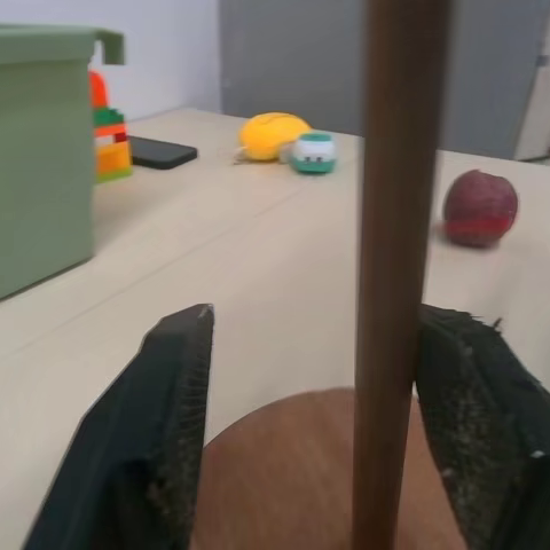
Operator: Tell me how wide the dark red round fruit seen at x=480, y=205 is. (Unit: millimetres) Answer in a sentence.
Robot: Edge to edge, the dark red round fruit seen at x=480, y=205 spans 50 millimetres.
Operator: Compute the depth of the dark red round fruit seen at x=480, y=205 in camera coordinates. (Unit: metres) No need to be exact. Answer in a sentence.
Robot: Seen from the camera, the dark red round fruit seen at x=480, y=205 lies at a depth of 0.32 metres.
